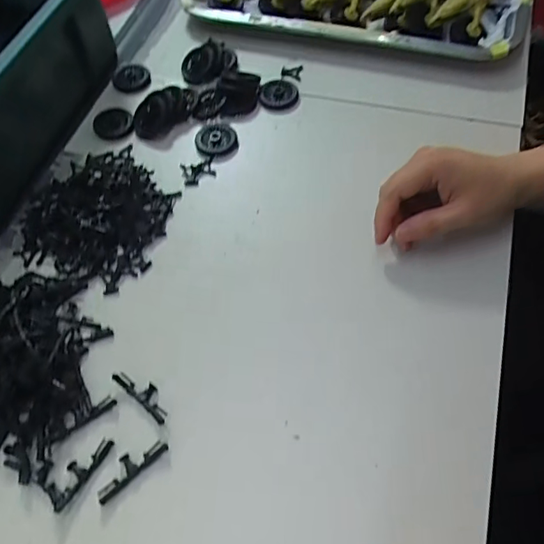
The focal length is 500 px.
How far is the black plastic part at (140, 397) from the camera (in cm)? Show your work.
Edges: (113, 373), (164, 423)
Actual size ≈ 4.8 cm
Apparent size = sqrt((164 - 113)^2 + (423 - 373)^2) = 71 px
Distance = focal length * actual size / apparent size = 500 * 4.8 / 71 = 33.8 cm
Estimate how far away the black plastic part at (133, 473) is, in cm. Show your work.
Edges: (98, 502), (166, 442)
Actual size ≈ 5.6 cm
Apparent size = sqrt((166 - 98)^2 + (502 - 442)^2) = 91 px
Distance = focal length * actual size / apparent size = 500 * 5.6 / 91 = 30.8 cm
